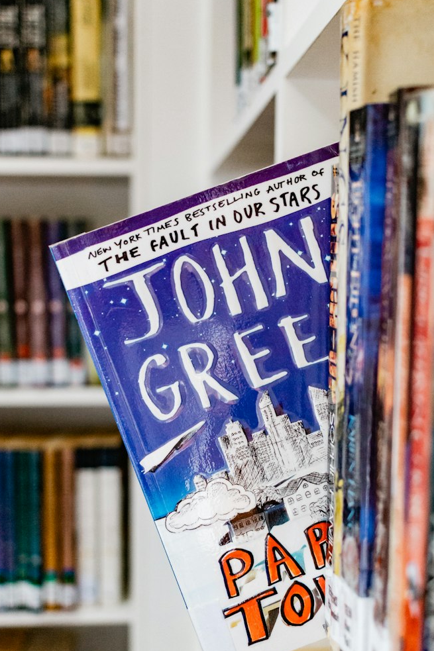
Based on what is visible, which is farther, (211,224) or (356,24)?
(211,224)

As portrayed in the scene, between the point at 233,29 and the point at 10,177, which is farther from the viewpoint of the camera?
the point at 10,177

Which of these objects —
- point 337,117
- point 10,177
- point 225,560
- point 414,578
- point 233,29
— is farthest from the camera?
point 10,177

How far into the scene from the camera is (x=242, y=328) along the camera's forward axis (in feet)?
1.71

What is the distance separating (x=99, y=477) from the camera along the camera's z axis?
1601 mm

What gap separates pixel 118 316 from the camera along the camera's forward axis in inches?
19.7

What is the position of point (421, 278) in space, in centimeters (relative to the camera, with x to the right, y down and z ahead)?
(7, -2, 29)

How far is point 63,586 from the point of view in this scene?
1593mm

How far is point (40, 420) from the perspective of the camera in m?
1.89

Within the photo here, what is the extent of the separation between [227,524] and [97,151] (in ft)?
4.04

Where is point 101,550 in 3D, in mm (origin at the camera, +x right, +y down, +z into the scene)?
(-222, 431, 1611)

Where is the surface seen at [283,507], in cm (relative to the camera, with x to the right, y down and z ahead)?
(4, 11, 51)

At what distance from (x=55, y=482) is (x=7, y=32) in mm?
832

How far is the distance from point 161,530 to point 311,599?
0.33 feet

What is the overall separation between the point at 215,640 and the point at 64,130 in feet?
4.27

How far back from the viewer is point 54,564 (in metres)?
1.59

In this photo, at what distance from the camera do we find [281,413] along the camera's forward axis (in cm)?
52

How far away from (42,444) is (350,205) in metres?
1.34

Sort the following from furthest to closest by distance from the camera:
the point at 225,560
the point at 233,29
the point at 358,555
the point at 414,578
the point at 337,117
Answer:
1. the point at 233,29
2. the point at 337,117
3. the point at 225,560
4. the point at 358,555
5. the point at 414,578

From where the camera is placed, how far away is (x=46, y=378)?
1633 mm

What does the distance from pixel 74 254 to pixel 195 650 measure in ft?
4.18

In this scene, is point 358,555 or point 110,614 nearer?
point 358,555

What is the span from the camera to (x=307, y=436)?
1.73 feet
